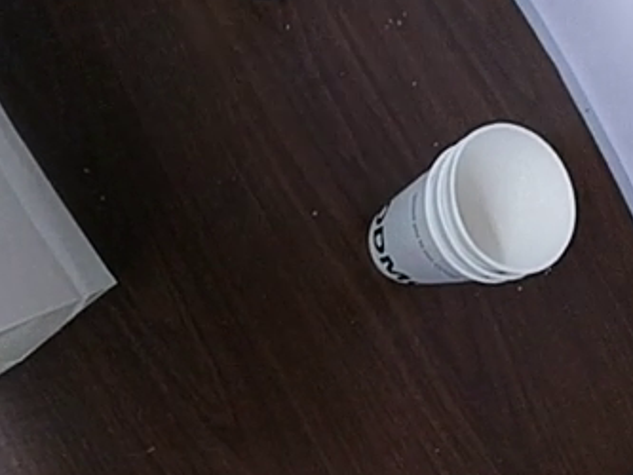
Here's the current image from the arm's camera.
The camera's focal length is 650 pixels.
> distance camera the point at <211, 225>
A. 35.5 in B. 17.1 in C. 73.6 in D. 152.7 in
B.
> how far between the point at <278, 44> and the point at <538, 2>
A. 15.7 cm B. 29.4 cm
B.
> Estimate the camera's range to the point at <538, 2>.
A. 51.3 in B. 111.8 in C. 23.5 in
C.
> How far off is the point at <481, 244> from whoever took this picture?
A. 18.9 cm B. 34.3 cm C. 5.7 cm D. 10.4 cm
B.
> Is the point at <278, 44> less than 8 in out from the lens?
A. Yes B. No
B.
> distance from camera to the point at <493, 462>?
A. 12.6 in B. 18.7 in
B.
